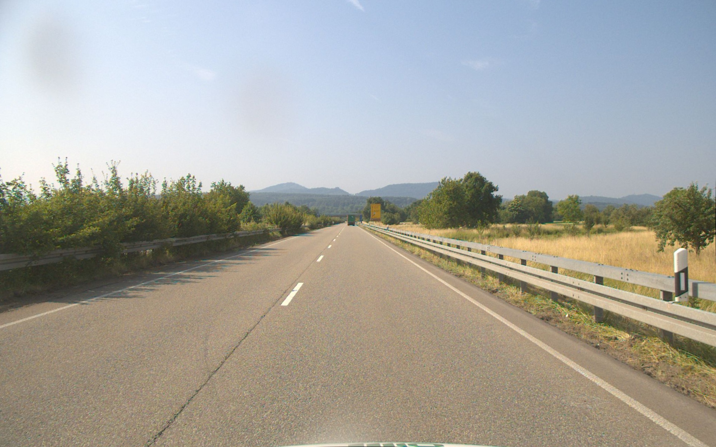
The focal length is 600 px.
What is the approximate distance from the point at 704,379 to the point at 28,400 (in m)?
6.59

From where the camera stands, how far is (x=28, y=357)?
21.5ft

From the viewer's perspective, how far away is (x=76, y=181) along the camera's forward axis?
580 inches

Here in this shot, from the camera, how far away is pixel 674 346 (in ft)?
23.3

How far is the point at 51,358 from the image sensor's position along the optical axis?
6.45 metres

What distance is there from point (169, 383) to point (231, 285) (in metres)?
8.50

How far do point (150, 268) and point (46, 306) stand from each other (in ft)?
28.2

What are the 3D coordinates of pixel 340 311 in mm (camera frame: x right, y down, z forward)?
(-389, 1473, 10135)

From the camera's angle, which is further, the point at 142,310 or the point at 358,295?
the point at 358,295

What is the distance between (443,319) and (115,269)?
1115 centimetres

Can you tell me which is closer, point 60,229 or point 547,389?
point 547,389

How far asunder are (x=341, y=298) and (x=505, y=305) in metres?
3.18

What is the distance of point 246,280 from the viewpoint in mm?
15223

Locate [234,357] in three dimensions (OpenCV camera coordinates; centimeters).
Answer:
(-146, 147, 677)

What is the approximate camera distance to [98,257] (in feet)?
51.8

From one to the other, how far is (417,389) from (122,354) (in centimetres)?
342

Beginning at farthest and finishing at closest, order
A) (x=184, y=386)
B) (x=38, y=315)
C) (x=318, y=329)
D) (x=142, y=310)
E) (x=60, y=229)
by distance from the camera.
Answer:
(x=60, y=229), (x=142, y=310), (x=38, y=315), (x=318, y=329), (x=184, y=386)

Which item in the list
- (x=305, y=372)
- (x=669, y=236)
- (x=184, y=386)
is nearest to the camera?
(x=184, y=386)

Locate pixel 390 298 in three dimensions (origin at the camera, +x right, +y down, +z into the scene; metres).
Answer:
(0.54, 1.50, 12.08)

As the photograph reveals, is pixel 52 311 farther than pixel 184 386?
Yes

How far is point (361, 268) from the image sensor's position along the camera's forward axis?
1959cm

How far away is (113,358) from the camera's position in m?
6.66

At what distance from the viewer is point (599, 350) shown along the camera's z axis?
292 inches
